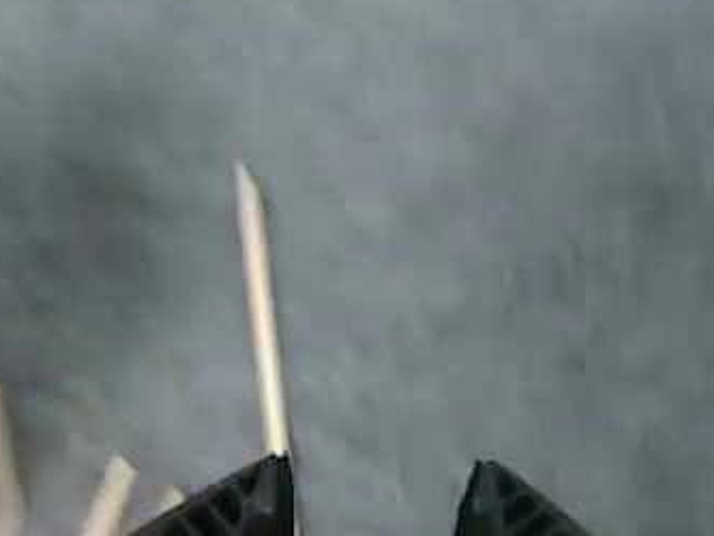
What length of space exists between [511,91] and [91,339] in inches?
6.53

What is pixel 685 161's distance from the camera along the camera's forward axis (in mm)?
331

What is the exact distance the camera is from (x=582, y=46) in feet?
1.118

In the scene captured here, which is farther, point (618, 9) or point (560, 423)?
point (618, 9)

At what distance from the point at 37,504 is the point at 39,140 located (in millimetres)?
123

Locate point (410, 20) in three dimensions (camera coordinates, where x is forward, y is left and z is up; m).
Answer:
(0.344, -0.019, 0.087)

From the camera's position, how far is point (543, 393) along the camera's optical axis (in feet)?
1.031

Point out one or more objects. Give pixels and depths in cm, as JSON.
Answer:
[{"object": "lone chopstick", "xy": [271, 380], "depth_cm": 31.5}]

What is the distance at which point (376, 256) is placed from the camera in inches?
12.79

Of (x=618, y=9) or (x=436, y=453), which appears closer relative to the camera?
(x=436, y=453)

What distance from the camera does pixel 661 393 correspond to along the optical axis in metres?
0.314

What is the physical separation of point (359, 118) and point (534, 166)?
2.46 inches

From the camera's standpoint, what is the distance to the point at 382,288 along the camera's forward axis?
0.323 m

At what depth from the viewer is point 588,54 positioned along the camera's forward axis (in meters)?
0.340

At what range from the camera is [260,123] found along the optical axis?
336 millimetres

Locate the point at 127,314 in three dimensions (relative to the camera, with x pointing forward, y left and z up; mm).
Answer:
(322, 76, -15)
